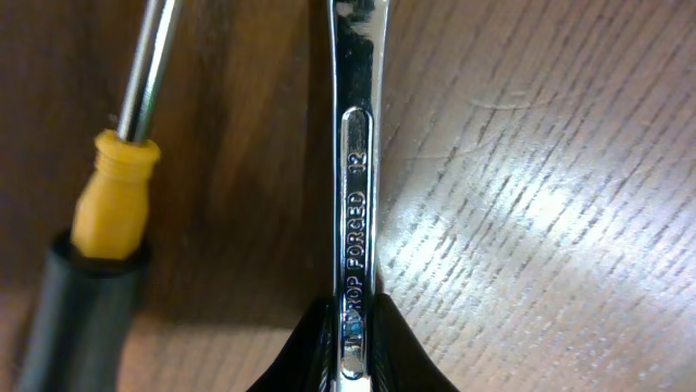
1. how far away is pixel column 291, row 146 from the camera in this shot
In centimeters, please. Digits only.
7.9
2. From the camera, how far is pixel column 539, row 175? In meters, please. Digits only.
0.087
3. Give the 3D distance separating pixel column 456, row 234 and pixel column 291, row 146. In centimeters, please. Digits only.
4.8
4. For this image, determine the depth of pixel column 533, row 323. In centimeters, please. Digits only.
10.6
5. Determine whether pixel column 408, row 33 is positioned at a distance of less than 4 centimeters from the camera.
No
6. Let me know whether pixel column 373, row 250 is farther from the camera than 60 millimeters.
Yes
